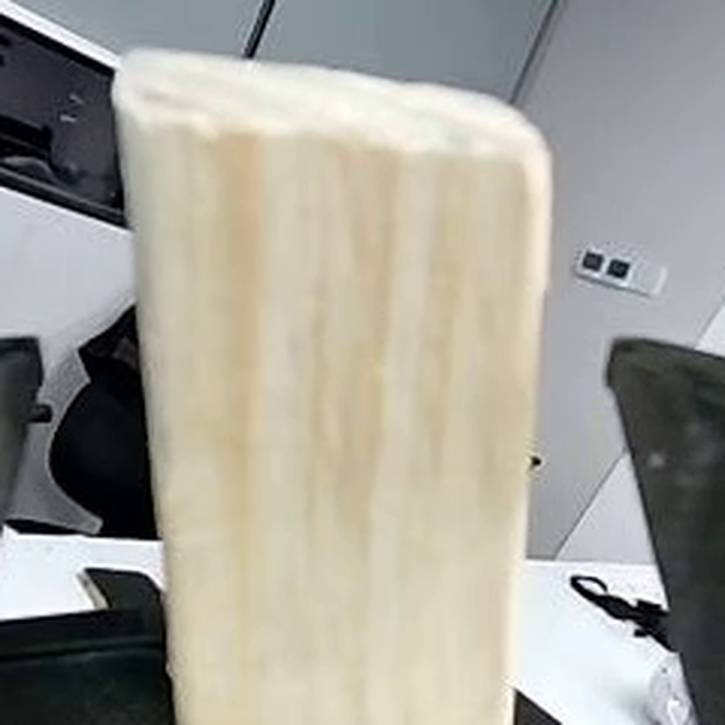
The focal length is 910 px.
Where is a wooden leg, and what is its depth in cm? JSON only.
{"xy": [339, 228], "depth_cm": 8.6}
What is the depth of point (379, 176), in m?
0.09
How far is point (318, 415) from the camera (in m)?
0.09
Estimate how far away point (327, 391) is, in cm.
8.9
